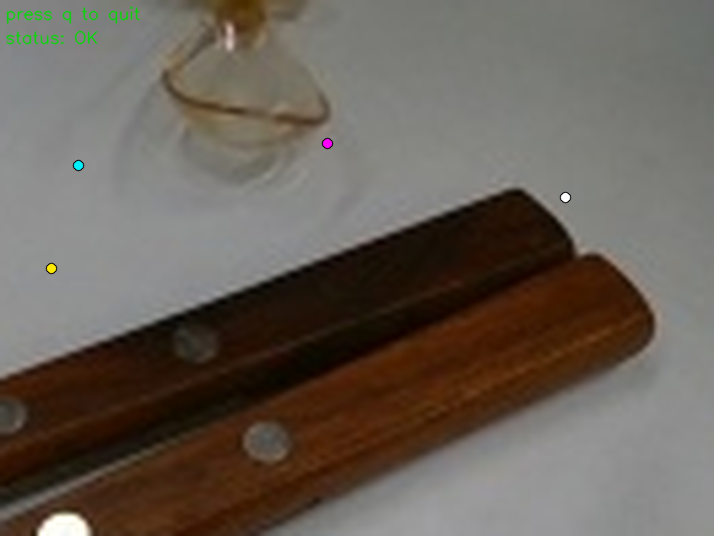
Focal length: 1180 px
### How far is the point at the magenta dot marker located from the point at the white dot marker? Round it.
about 4 centimeters

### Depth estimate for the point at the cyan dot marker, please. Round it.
about 19 centimeters

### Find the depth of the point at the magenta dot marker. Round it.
about 20 centimeters

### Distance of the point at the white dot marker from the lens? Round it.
about 20 centimeters

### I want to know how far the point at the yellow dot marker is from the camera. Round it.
about 17 centimeters

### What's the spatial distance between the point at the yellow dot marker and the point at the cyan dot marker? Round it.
about 2 centimeters

